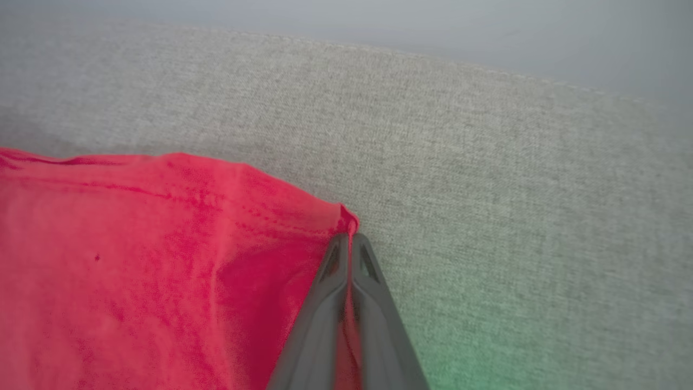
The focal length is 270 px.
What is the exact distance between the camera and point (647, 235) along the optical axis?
3.67 inches
